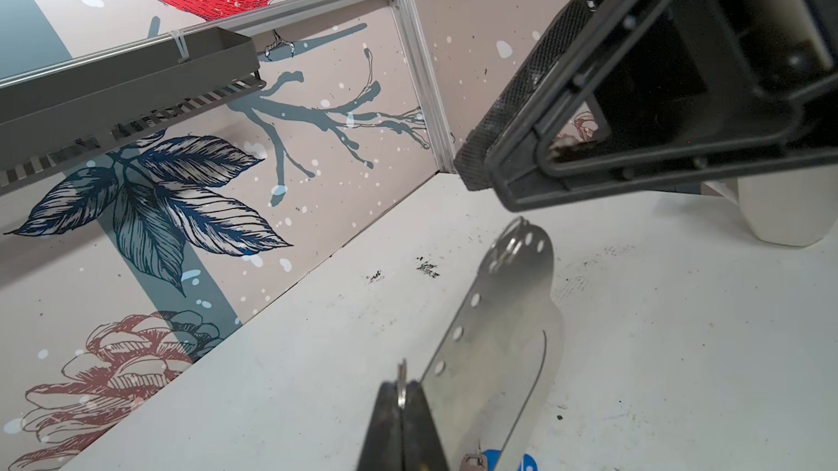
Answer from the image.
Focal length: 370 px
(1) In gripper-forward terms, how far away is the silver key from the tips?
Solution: 125 mm
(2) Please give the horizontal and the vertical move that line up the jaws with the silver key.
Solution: 70 mm right, then 257 mm down
